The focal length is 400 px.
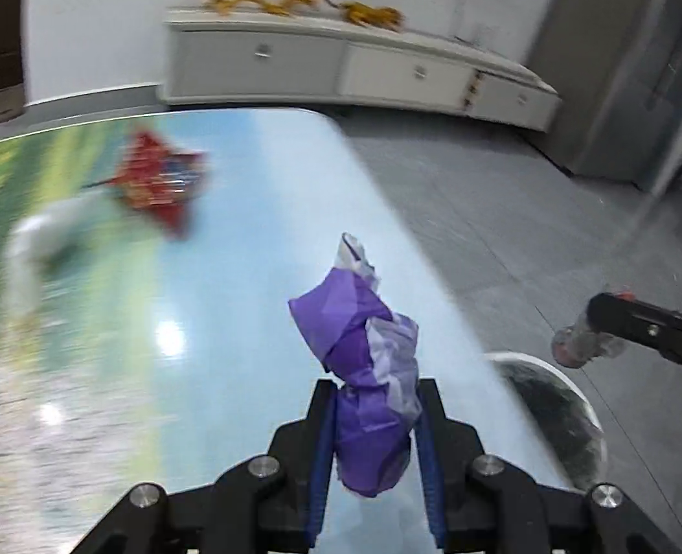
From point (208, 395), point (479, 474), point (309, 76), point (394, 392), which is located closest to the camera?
point (479, 474)

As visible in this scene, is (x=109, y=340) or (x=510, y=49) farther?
(x=510, y=49)

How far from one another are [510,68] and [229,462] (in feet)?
6.35

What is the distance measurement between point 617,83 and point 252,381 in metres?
2.04

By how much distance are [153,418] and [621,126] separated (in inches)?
89.74

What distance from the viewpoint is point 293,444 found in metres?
0.09

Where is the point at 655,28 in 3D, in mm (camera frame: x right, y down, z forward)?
(1452, -1216, 1155)

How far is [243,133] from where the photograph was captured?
0.38 meters

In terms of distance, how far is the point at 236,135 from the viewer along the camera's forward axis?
1.220ft

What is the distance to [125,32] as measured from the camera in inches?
44.30

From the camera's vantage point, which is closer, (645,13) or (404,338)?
(404,338)

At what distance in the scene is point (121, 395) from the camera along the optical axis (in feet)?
0.58

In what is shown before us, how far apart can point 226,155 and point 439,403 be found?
0.31m

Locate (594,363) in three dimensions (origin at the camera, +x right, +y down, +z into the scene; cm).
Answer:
(67.1, 22.9, 88.7)

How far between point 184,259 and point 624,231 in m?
1.94

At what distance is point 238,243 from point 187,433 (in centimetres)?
13.7

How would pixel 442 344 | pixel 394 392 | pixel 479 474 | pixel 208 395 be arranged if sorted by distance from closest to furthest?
pixel 479 474 → pixel 394 392 → pixel 208 395 → pixel 442 344

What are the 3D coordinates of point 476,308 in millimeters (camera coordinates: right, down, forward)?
(333, 78, 939)

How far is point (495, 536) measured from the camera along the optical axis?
5.8 centimetres

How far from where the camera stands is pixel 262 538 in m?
0.06

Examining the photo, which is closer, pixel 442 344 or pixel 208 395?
pixel 208 395

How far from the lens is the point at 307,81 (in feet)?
4.25

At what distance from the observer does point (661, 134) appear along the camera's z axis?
70.14 inches
